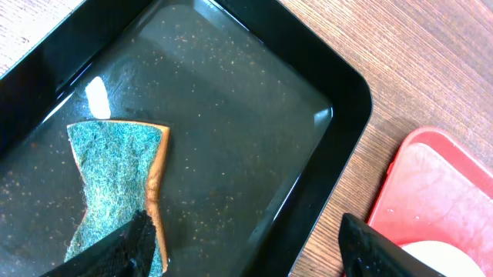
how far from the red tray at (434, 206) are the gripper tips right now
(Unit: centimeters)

Roughly 24.4 centimeters.

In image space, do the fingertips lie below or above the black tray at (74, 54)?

The fingertips appear below the black tray at (74, 54) in the picture.

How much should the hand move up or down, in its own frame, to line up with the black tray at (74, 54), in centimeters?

It's 5.3 centimeters up.

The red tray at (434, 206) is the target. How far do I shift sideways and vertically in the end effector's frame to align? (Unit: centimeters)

Move the gripper 18.7 centimeters right and 9.7 centimeters down.

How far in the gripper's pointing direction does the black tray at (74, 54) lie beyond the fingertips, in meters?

0.085 meters or so.

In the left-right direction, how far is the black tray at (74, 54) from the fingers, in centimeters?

Approximately 10.3 centimeters left.

